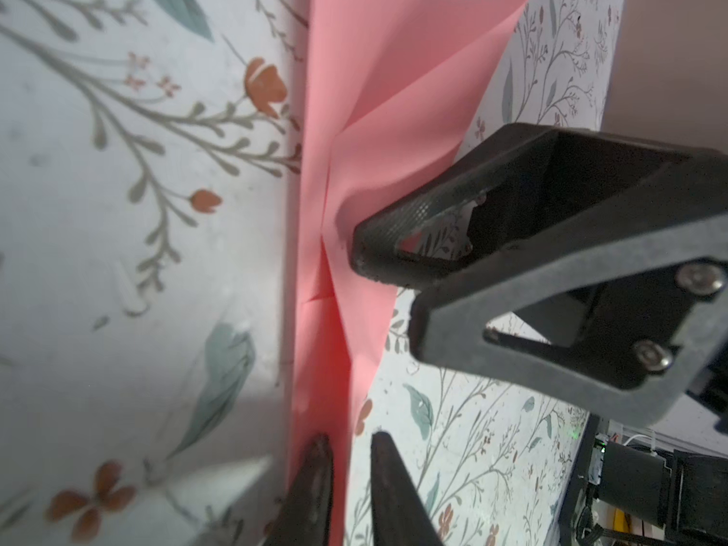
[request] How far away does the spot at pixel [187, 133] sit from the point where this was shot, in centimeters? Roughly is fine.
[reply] 7
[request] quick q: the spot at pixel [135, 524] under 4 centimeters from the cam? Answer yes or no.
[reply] no
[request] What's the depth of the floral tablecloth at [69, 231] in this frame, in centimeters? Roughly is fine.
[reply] 5
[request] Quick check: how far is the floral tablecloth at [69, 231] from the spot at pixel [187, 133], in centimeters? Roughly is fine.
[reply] 3
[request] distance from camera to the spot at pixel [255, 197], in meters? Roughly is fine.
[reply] 0.08
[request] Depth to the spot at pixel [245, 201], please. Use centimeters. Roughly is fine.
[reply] 8
